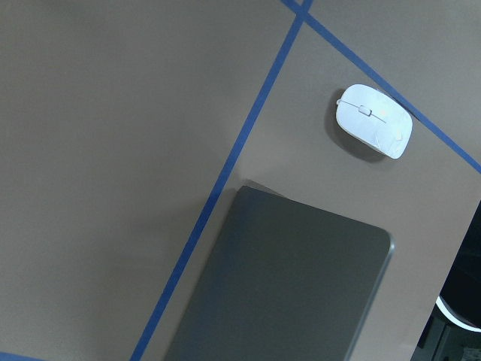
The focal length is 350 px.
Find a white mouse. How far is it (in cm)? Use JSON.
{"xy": [368, 114], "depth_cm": 38.5}
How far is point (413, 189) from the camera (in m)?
0.468
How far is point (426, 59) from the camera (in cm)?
44.2
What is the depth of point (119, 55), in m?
0.289
